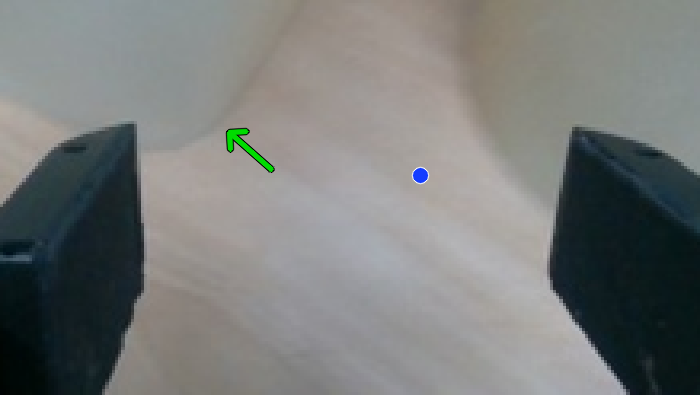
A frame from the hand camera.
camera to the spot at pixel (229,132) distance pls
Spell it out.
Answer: Two hundred fifteen millimetres
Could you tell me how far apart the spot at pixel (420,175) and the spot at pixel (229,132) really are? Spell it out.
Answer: Fifty-eight millimetres
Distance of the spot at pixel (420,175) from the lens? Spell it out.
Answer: Two hundred twenty millimetres
